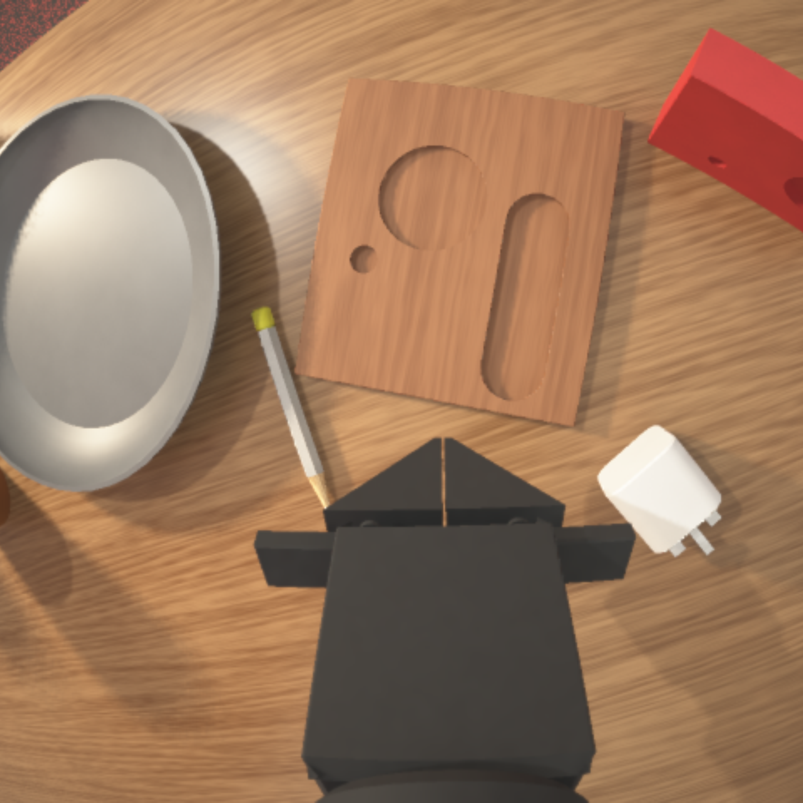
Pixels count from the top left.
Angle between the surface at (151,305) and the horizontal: 0°
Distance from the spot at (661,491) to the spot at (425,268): 13.9 centimetres
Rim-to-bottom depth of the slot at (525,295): 0.5 centimetres
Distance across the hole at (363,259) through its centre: 1.3 centimetres
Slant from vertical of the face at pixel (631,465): 0°
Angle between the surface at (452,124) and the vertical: 90°
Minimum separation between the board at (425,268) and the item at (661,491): 2.5 centimetres
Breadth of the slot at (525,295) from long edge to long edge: 2.9 centimetres
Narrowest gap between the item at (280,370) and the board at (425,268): 0.3 centimetres
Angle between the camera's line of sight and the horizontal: 76°
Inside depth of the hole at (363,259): 0.4 centimetres
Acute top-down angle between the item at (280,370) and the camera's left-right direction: 71°
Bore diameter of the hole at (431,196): 5.0 centimetres
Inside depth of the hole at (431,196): 0.3 centimetres
